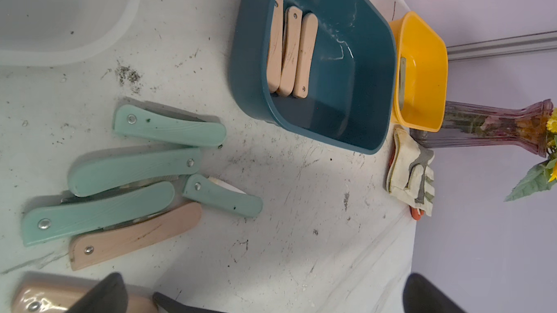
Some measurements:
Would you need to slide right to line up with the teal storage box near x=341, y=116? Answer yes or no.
Yes

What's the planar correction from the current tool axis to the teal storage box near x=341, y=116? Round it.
0.11 m right and 0.08 m down

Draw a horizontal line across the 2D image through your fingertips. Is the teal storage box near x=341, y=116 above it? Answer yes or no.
Yes

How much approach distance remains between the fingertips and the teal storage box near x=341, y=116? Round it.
0.31 m

